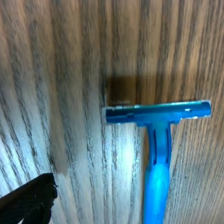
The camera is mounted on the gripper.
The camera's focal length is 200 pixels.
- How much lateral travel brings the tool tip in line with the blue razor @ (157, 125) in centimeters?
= right: 0.7
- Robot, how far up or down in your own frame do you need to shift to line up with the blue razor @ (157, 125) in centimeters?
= up: 3.3
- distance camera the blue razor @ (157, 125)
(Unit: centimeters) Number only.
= 7.8
